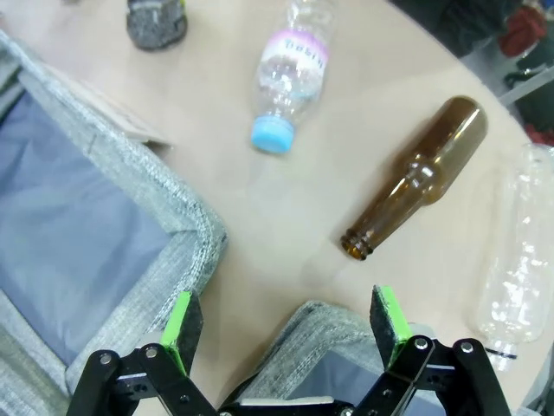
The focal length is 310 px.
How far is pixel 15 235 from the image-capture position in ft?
0.705

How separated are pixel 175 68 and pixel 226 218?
149mm

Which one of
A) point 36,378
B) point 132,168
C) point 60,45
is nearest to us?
point 132,168

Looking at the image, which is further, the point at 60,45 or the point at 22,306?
the point at 60,45

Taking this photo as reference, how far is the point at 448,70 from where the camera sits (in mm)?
306

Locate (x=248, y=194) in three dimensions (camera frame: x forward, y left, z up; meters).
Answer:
(0.256, 0.024, 0.016)

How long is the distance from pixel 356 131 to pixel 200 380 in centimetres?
25.9

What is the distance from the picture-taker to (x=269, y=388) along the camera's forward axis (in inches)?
6.33

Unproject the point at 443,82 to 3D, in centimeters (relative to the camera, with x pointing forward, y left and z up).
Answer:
(30.2, -18.9, 14.9)

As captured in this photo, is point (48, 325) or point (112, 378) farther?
point (48, 325)

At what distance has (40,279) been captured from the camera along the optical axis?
0.707ft

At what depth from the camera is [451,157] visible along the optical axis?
9.26 inches

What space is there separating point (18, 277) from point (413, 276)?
0.364 metres

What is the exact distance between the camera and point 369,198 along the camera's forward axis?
0.888ft

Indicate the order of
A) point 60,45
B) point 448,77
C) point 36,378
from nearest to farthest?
point 36,378 → point 60,45 → point 448,77

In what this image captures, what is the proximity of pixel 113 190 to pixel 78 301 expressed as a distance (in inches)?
3.89

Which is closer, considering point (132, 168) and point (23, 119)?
point (132, 168)

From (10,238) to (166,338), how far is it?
0.237 m

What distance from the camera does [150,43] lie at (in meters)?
0.242

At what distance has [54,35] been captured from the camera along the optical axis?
24.5 centimetres

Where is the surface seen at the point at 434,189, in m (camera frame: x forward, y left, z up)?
(0.235, -0.129, 0.020)

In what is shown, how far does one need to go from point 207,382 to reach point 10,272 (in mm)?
206

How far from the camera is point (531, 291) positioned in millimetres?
291
